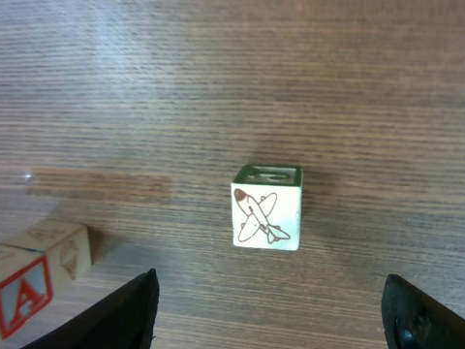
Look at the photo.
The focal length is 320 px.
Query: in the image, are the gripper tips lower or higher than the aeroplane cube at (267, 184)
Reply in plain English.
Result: The gripper tips are lower in the image.
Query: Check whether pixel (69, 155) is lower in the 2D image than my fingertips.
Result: No.
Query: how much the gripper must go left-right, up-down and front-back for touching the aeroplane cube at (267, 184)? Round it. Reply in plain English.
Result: Move 0 centimeters left, 1 centimeter up and 5 centimeters forward.
